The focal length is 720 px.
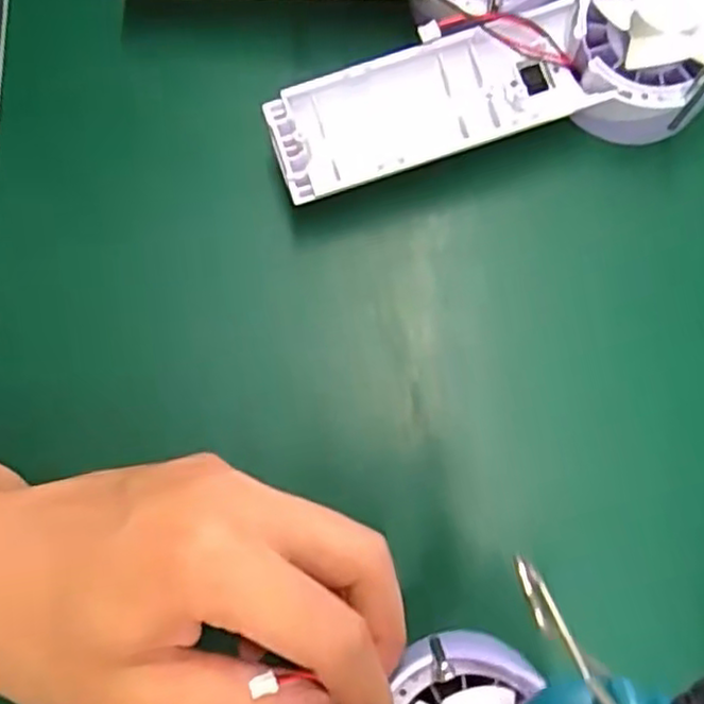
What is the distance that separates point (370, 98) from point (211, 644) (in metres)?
0.200

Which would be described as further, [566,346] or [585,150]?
[566,346]

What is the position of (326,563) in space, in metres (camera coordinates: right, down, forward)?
(-0.008, 0.063, 0.216)

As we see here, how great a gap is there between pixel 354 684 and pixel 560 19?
0.783 feet

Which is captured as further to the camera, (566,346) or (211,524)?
(566,346)

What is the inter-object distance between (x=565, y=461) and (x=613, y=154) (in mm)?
154

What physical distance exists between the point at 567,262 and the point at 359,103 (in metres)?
0.116

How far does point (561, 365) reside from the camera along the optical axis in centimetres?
34.7

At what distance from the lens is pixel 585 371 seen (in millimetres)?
346

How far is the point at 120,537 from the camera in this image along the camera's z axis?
19.6 centimetres

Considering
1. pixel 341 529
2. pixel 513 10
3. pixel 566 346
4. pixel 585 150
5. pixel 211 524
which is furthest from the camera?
pixel 566 346

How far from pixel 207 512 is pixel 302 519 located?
32 mm

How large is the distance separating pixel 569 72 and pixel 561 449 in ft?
0.598

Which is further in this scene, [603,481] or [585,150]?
[603,481]

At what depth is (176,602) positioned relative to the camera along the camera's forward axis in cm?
18.9

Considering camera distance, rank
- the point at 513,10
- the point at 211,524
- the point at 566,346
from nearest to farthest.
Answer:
the point at 211,524 < the point at 513,10 < the point at 566,346

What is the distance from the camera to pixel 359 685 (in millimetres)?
199

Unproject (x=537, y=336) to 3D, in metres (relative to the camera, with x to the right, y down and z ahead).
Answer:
(0.089, -0.008, 0.342)

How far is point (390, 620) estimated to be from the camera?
223mm

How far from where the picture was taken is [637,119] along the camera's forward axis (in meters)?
0.263

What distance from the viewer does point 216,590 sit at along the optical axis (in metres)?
0.188

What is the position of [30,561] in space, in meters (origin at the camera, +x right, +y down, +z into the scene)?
(-0.086, 0.056, 0.197)

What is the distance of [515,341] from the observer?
1.128 feet
